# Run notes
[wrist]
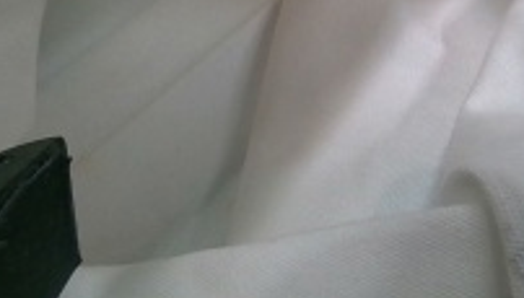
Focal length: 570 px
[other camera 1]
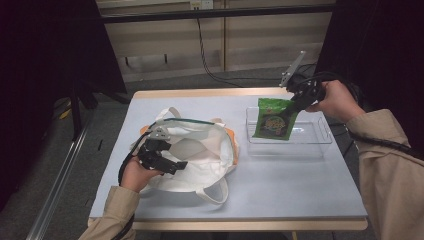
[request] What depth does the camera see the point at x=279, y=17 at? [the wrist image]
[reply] 0.183 m
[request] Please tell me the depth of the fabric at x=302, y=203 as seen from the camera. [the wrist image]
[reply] 0.151 m
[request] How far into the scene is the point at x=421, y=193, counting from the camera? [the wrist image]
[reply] 0.153 m
